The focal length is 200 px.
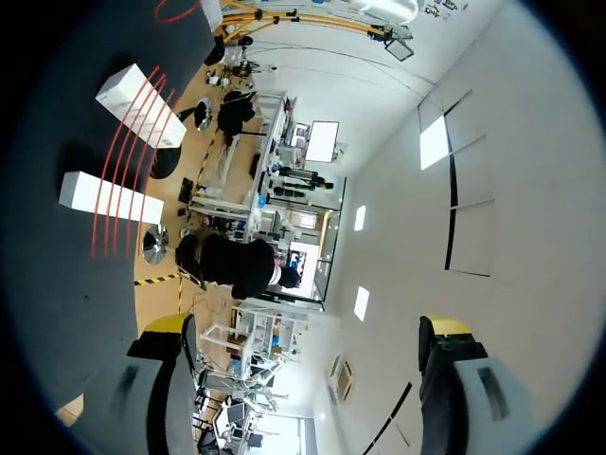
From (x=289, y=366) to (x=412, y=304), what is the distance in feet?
12.579

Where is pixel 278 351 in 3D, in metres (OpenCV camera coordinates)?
(-0.704, 2.859, 4.160)

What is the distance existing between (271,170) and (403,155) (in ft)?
7.293

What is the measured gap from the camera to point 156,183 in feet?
4.121

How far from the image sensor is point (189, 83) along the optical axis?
1.199 m

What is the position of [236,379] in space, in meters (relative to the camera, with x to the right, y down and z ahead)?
(-0.945, 1.935, 1.970)

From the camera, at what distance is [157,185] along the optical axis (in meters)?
1.275

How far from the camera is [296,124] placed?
2382 mm

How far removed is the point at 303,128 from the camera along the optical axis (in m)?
2.427

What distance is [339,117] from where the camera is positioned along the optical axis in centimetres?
321.6

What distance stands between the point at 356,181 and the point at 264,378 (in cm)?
545.8

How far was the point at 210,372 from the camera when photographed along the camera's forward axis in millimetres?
1865

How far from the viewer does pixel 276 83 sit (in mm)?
2487

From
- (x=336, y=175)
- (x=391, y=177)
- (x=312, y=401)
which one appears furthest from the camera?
(x=336, y=175)

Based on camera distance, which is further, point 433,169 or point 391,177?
point 391,177

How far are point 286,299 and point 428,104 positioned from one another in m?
5.521

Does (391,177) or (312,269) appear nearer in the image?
(312,269)

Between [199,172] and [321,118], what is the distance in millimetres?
2547

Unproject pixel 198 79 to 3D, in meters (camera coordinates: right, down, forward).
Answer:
(-1.061, -1.478, 1.279)

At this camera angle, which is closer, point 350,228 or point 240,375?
point 240,375

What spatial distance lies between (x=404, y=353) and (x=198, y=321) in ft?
9.004

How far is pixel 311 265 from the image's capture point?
226.1 centimetres

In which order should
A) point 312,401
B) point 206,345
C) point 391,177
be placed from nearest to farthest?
point 206,345 < point 391,177 < point 312,401
